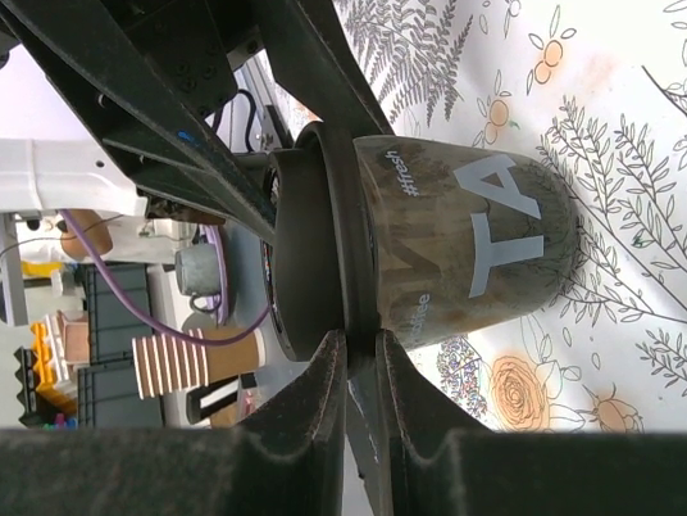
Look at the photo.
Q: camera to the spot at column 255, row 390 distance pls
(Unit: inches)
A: ~34.3 in
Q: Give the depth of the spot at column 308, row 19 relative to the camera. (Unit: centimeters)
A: ~17.0 cm
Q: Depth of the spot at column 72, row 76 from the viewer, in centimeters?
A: ~16.7 cm
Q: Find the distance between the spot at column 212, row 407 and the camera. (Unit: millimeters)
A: ~1293 mm
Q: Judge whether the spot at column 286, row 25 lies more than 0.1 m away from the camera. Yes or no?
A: Yes
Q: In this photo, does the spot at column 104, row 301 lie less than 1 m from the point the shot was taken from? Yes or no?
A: No
